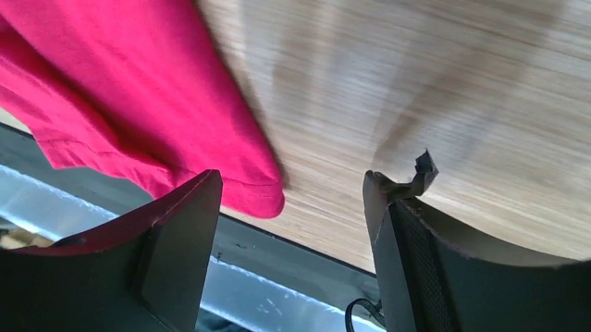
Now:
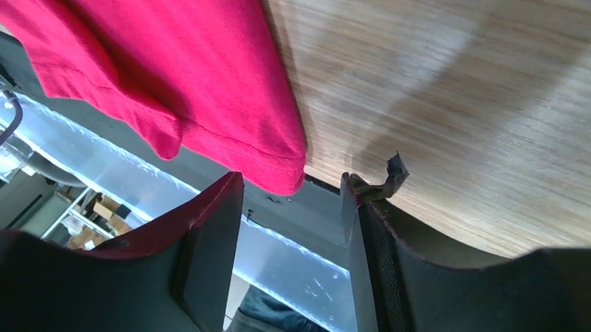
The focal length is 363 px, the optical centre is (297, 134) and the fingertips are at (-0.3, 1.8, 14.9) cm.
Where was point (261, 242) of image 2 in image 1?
[222, 275]
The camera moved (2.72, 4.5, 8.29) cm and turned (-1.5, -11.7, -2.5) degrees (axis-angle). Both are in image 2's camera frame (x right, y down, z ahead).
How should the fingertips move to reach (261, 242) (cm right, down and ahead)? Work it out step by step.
Match in image 1: (222, 275)
Lens distortion: small
With the camera's turn undone = (222, 275) rotated by (1.5, 11.7, 2.5) degrees = (292, 259)
Shift in x = 292 - 261 = 31 px
Pixels from centre = 292 - 297 = -5 px
Depth = (focal length × move right - pixels from centre × move ahead) / shift = (363 × 2.72 - (-5) × 8.29) / 31 = (987.36 - (-41.45)) / 31 = 1028.81 / 31 = 33.2 cm
Right of the camera = (x - centre x) × depth / focal length = (261 - 297) × 33.2 / 363 = -3.3 cm
Down from the camera = (y - centre y) × depth / focal length = (242 - 134) × 33.2 / 363 = 9.9 cm
Offset = (right, down, depth) - fingertips = (-3.3, 9.9, 33.2) - (-0.3, 1.8, 14.9) = (-3.0, 8.1, 18.3) cm
Would closing now pinch that exact spot? no
